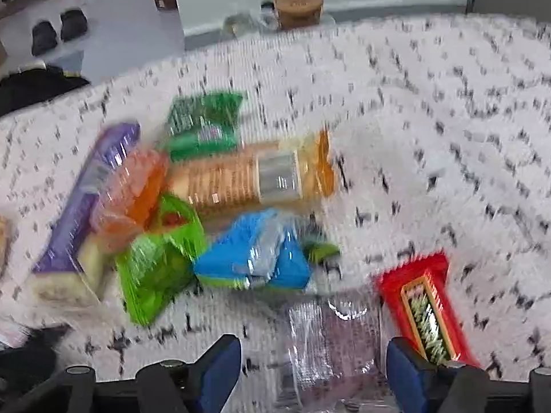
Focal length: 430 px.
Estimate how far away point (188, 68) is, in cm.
31.2
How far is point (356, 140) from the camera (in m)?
0.229
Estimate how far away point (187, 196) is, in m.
0.198
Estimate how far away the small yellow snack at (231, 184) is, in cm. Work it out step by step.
Real span ≈ 7.7 cm
Endpoints: (175, 195), (330, 166)
Apparent span = sqrt((330 - 175)^2 + (195 - 166)^2) = 158 px
Depth = focal length * real span / apparent span = 430 * 7.7 / 158 = 21.0 cm
